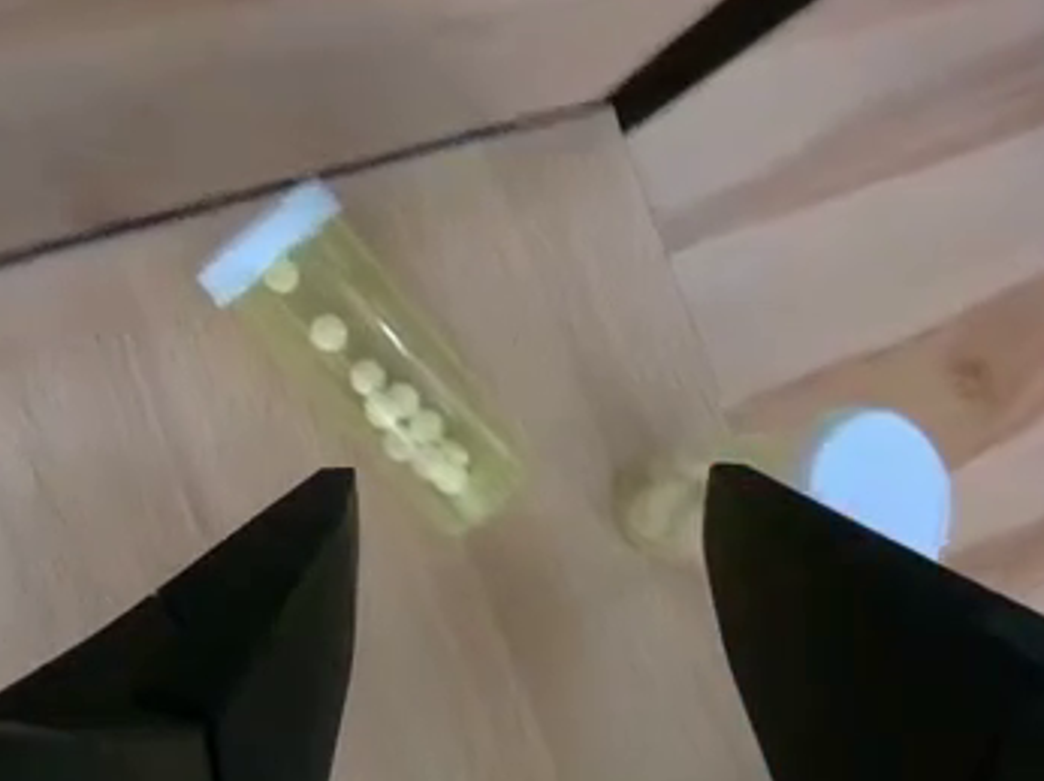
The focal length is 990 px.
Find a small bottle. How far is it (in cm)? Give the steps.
Position in the image: (297, 278)
Endpoints: (327, 405), (427, 323)
Size in the image = sqrt((427 - 327)^2 + (405 - 323)^2) = 129 px
Actual size: about 2.5 cm
Depth = focal length * actual size / size in the image = 990 * 2.5 / 129 = 19.2 cm
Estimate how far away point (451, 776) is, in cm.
17.6
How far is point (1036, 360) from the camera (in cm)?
30.4
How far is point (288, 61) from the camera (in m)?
0.232
